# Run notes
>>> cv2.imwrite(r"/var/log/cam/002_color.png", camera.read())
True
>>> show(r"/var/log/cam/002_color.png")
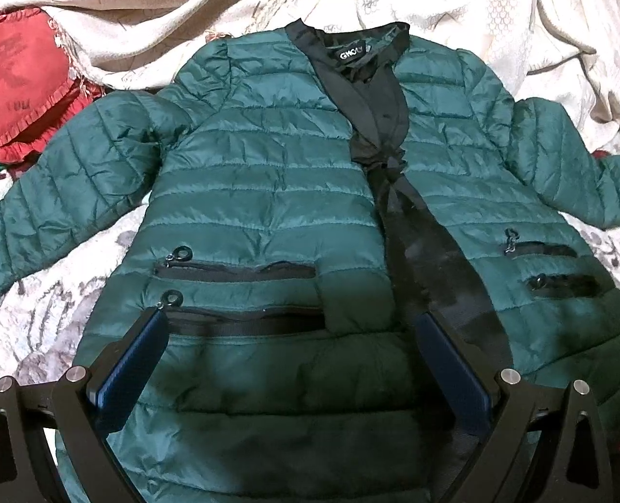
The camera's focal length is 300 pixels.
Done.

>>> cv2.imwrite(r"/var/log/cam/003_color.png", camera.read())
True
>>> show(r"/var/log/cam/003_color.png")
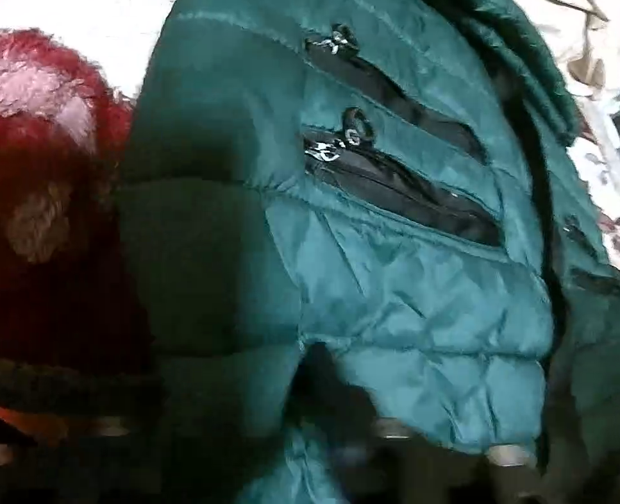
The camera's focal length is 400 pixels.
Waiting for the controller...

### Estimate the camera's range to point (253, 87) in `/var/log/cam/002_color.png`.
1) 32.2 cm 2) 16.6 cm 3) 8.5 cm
1)

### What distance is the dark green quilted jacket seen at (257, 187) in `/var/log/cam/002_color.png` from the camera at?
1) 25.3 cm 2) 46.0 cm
1)

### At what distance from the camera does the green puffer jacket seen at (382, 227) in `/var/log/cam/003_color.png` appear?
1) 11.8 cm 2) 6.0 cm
1)

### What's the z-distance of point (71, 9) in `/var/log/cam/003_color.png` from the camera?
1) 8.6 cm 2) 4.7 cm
1)

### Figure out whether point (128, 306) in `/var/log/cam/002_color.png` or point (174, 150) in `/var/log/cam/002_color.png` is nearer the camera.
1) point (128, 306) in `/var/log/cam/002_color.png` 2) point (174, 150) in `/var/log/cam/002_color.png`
1)

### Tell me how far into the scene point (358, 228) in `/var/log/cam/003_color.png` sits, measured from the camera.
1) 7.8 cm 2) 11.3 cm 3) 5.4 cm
2)

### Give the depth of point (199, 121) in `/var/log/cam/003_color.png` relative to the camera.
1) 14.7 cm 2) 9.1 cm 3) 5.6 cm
2)

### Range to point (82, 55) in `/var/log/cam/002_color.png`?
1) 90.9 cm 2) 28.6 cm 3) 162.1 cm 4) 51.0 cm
2)

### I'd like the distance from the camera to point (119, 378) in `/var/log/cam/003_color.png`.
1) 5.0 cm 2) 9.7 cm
2)

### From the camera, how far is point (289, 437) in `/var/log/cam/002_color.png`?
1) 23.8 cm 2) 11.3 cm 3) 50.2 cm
2)

